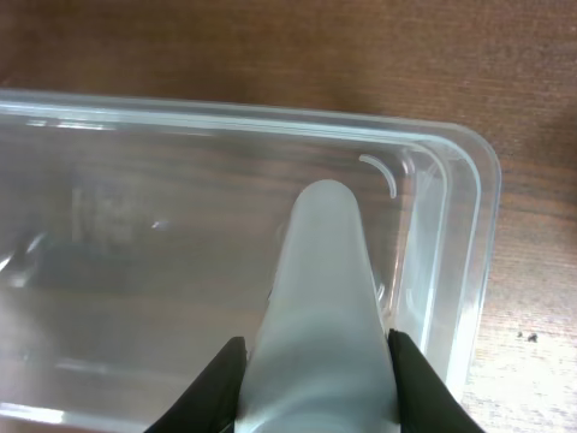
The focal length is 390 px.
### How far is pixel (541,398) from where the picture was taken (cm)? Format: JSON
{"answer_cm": 24.2}

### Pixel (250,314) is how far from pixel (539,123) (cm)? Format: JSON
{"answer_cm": 20.4}

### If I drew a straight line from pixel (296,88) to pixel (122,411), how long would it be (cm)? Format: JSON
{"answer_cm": 25.4}

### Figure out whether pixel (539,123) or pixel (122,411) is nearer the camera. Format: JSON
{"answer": "pixel (539,123)"}

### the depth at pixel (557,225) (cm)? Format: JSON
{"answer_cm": 22.0}

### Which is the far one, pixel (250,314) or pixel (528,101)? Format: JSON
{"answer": "pixel (250,314)"}

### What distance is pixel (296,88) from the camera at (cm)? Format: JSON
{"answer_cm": 22.2}

